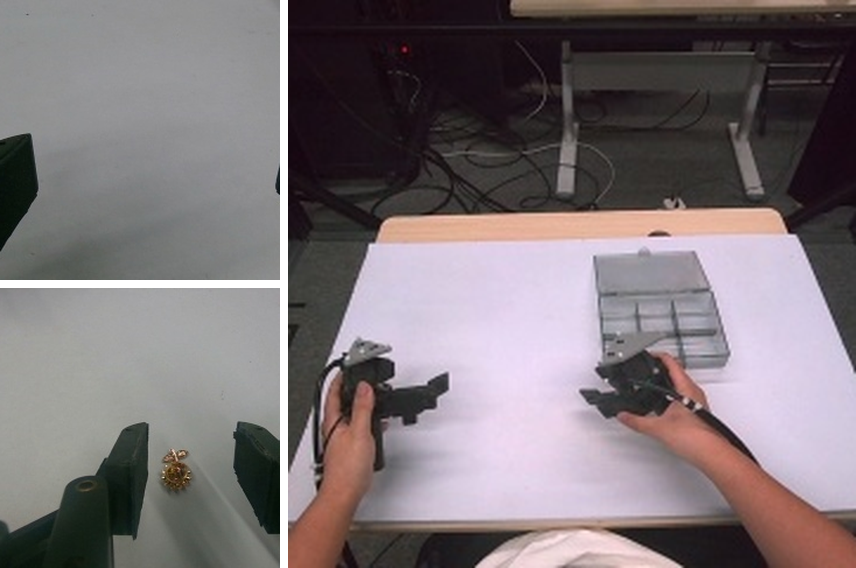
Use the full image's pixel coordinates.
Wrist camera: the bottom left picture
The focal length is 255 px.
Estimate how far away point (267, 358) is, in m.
0.171
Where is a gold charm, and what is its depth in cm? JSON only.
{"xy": [175, 472], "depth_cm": 12.7}
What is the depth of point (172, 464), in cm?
12.9
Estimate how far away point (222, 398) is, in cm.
15.4
